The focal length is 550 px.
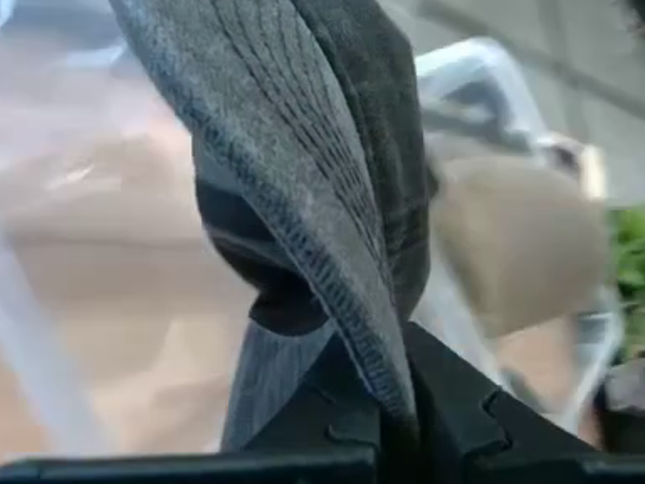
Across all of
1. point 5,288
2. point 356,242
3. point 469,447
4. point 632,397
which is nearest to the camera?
point 469,447

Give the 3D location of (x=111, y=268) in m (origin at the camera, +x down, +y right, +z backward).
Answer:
(0.017, -0.138, -0.361)

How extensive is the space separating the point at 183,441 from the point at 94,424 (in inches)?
2.35

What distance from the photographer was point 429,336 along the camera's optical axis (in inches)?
3.77

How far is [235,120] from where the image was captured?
79 millimetres

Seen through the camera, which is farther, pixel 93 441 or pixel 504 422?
pixel 93 441

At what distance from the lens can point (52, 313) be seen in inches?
12.95

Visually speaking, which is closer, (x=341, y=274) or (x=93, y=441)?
(x=341, y=274)

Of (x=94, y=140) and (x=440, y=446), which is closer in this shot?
(x=440, y=446)

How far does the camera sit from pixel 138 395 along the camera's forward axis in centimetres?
34.8

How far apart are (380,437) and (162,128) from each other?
39.0 centimetres

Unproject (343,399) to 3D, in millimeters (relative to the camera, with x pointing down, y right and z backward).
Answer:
(21, 3, -71)

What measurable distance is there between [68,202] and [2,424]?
137mm

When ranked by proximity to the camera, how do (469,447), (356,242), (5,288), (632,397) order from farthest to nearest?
1. (632,397)
2. (5,288)
3. (356,242)
4. (469,447)

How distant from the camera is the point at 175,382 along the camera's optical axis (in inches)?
14.47

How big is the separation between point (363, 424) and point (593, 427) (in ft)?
2.33

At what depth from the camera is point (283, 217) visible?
0.08 metres

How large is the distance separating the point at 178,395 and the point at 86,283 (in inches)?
3.75

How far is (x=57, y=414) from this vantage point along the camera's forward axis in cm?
31.5

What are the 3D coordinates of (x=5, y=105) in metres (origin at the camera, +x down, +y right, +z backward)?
(-0.085, -0.197, -0.345)

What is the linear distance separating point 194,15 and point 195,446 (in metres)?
0.33

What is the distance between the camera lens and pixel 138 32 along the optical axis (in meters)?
0.08

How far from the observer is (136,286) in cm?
36.8
